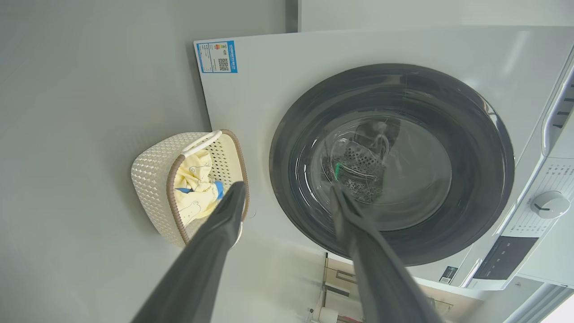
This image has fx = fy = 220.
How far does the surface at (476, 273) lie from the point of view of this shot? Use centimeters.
About 50.4 centimeters.

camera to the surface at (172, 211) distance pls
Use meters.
About 0.389 meters.

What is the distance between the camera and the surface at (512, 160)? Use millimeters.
About 359 millimeters.

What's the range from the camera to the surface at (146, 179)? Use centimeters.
About 39.4 centimeters.

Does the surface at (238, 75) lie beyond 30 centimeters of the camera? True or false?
True.

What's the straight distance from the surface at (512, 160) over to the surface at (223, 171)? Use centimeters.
About 59.4 centimeters.

